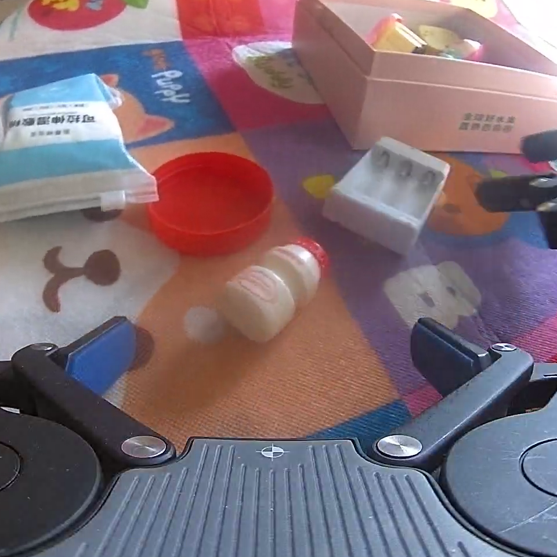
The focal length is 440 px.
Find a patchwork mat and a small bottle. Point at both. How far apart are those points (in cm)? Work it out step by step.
Patchwork mat: at (212, 6), depth ~ 43.2 cm
Small bottle: at (273, 290), depth ~ 15.2 cm
Offset in the image plane ~ 26.2 cm
Depth offset = 43.2 - 15.2 = 28.0 cm
Distance = sqrt(offset in the image plane**2 + depth offset**2) = sqrt(26.2**2 + 28.0**2) = 38.3 cm
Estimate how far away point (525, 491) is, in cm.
4.4
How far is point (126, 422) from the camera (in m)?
0.07
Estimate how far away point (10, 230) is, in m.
0.19
